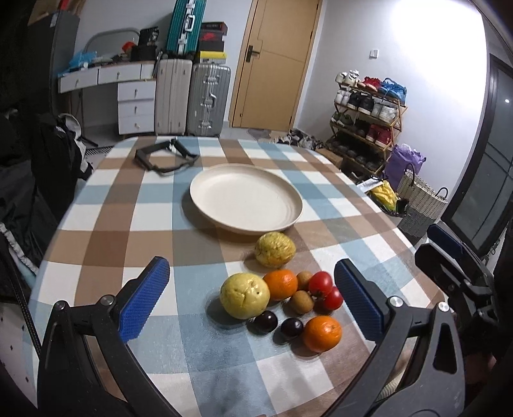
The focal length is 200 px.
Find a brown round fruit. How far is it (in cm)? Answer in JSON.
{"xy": [301, 302], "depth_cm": 21.8}
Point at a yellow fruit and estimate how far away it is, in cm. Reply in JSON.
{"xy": [244, 294], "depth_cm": 18.8}
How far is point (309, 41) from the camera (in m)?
2.236
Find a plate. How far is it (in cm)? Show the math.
Position in the image: (243, 199)
Opposite edges: (192, 181), (299, 217)
Size in the image = √((299 - 192)² + (217 - 181)²) = 113 px
True size ≈ 22.5 cm
Depth = focal length × true size / size in the image = 200 × 22.5 / 113 = 39.8 cm
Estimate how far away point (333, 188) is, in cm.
55.3
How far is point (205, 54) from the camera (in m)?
1.553
